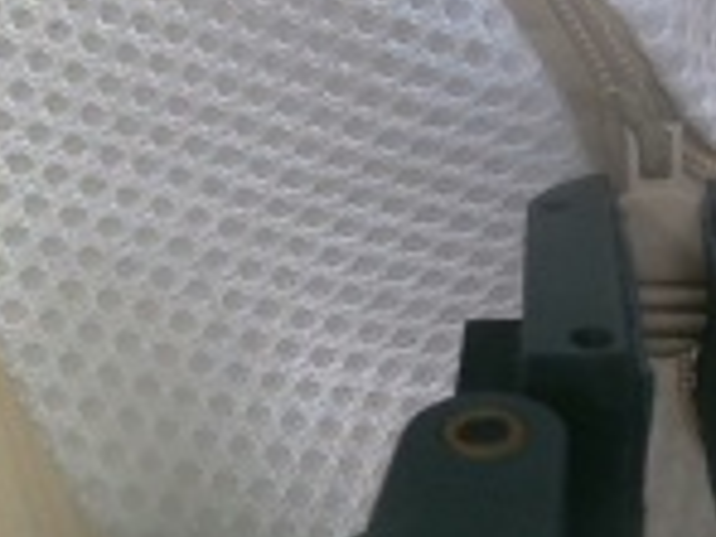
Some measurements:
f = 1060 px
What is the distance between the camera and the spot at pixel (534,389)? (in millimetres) about 73 mm
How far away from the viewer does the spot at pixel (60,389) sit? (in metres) about 0.114 m
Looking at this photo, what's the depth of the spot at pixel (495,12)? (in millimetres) about 108 mm
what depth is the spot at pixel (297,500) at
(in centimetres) about 10.9 cm
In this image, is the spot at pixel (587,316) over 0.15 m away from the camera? no
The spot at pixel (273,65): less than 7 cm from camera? no
